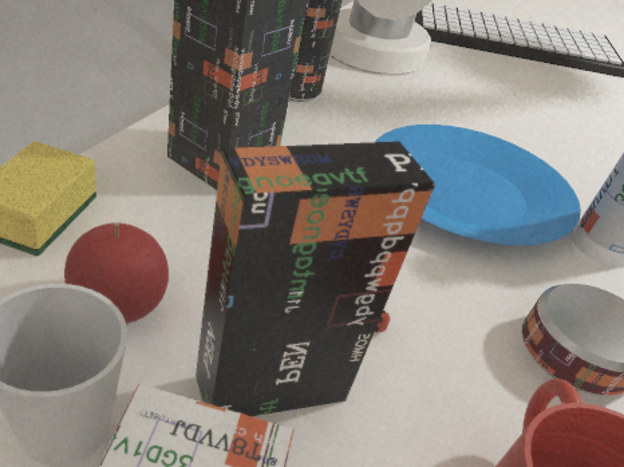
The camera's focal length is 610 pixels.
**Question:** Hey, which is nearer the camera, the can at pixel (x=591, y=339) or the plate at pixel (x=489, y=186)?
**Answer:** can

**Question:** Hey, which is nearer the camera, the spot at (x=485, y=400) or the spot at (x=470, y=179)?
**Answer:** spot at (x=485, y=400)

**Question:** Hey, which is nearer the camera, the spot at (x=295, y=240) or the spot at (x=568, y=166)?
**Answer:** spot at (x=295, y=240)

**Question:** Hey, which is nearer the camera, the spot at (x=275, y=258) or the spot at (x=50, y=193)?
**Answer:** spot at (x=275, y=258)

